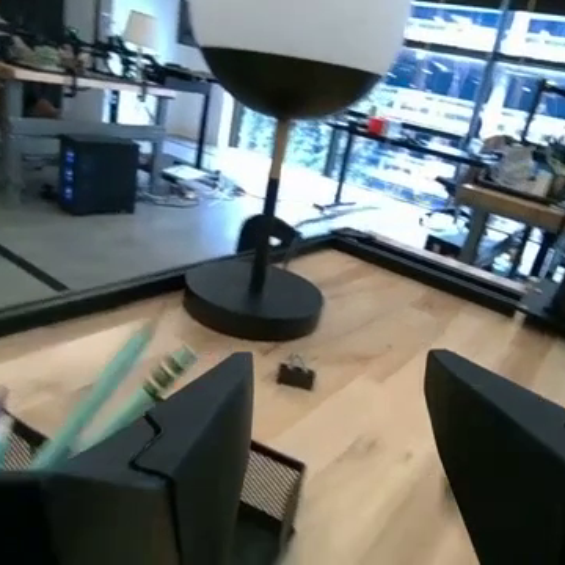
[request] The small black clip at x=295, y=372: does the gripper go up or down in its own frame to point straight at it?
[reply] down
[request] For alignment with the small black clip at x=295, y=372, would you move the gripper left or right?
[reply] left
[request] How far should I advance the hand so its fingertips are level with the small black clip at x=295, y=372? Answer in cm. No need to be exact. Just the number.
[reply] 29
